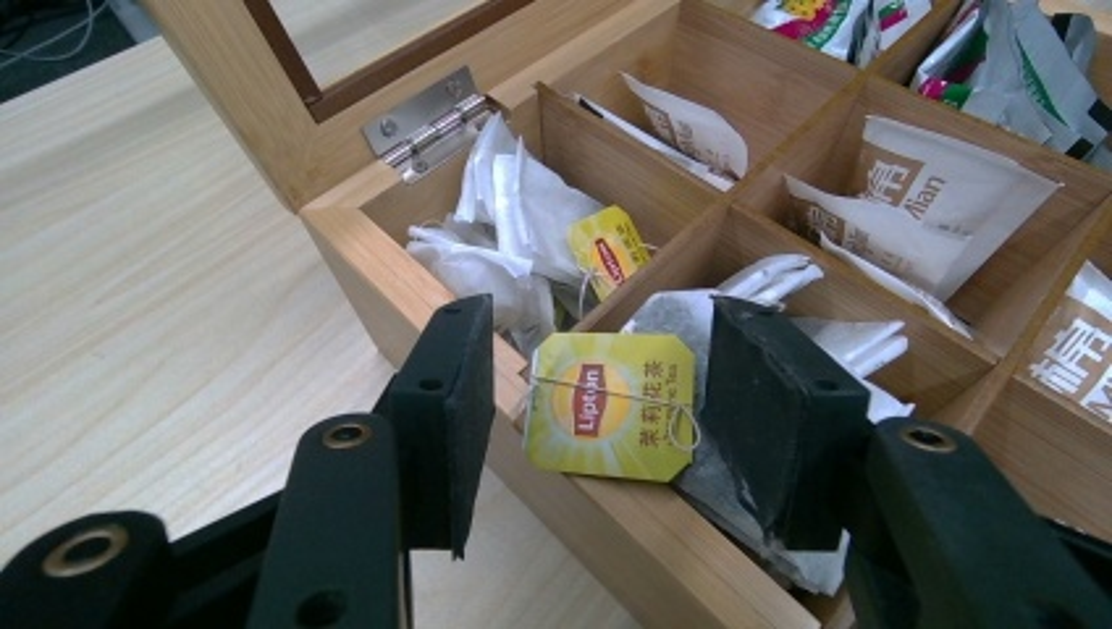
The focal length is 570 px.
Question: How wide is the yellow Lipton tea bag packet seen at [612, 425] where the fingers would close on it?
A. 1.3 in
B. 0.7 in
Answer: A. 1.3 in

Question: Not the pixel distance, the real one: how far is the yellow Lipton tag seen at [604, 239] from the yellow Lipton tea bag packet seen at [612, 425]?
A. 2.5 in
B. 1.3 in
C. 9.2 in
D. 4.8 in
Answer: A. 2.5 in

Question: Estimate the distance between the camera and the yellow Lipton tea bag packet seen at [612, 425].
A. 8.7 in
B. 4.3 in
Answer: B. 4.3 in

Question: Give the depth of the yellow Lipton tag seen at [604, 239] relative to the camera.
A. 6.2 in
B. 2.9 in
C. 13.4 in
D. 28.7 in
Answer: A. 6.2 in

